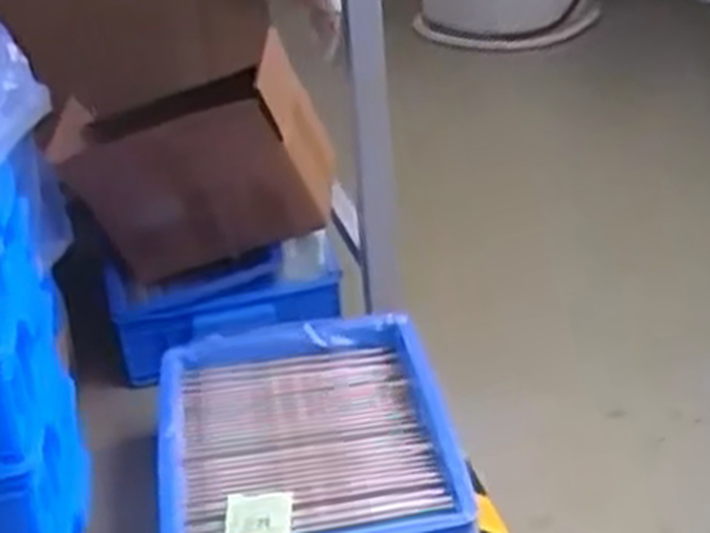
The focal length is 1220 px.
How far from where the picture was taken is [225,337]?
1.611m

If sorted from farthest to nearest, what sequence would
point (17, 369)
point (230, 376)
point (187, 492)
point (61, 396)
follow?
1. point (230, 376)
2. point (187, 492)
3. point (61, 396)
4. point (17, 369)

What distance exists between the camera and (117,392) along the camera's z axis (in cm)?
168.3

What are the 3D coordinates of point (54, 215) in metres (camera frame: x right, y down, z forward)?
(-0.355, -0.060, 1.466)

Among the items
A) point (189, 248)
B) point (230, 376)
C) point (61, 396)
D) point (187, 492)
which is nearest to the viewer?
point (61, 396)

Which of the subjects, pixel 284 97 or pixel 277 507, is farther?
pixel 284 97

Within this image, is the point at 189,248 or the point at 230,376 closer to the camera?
the point at 230,376

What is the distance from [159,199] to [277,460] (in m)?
0.460

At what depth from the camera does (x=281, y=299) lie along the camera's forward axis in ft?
5.525

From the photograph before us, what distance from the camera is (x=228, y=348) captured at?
1.591 meters

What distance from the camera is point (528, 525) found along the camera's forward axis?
1348 millimetres

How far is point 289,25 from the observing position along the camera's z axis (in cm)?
195.9

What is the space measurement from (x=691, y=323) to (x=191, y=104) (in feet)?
3.007

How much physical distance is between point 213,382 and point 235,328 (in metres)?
0.118

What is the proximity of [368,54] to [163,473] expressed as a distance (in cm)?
69.6

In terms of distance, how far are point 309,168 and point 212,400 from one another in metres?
0.409

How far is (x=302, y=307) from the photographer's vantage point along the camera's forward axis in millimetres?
1687

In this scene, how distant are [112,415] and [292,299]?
288 millimetres

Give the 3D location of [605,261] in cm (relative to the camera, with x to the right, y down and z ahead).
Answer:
(43.4, -0.9, 210.0)

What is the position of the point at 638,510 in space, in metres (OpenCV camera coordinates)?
(0.330, 0.284, 1.398)

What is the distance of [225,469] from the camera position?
140.9 cm

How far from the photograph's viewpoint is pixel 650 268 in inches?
83.82

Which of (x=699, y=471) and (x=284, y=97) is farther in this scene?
(x=284, y=97)
